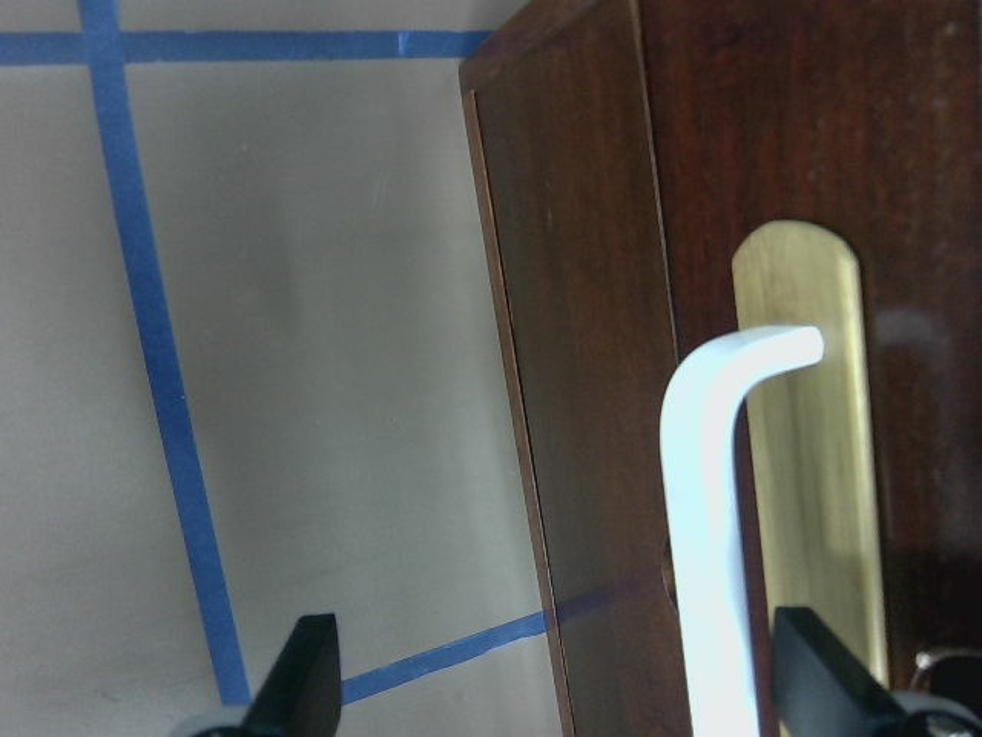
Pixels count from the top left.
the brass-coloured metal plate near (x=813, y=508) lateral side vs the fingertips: right
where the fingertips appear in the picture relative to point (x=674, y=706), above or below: above
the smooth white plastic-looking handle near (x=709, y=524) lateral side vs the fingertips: right
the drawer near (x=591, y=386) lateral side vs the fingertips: right
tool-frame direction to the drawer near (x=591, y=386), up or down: up
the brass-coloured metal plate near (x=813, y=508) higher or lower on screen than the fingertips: higher
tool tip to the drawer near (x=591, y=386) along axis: 2.9 in
